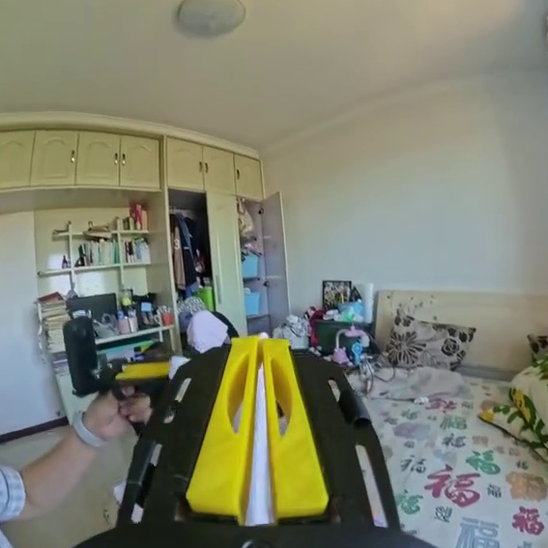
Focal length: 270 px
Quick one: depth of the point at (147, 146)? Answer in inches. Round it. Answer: 92 inches
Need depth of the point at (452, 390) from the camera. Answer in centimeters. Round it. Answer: 134 centimeters
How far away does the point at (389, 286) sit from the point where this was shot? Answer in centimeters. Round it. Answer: 223 centimeters
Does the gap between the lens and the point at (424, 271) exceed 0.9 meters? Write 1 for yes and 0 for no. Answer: 1
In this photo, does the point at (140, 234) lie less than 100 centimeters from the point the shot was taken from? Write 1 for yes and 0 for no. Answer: 0
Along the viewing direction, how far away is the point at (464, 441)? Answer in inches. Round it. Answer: 34 inches
